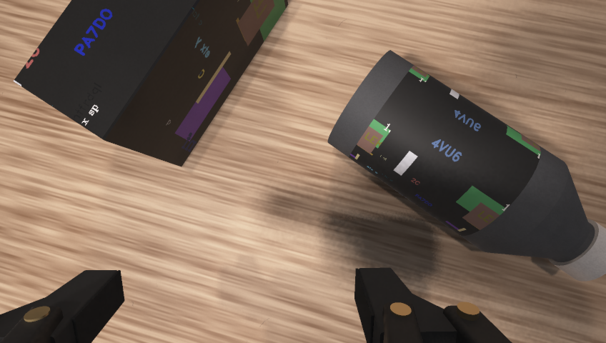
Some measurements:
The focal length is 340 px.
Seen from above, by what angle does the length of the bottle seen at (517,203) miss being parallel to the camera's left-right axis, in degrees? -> 36
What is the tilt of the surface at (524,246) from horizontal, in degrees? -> 56
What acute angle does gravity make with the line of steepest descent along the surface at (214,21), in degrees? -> 0
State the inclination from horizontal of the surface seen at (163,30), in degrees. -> 0
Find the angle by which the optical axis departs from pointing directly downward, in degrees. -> 8
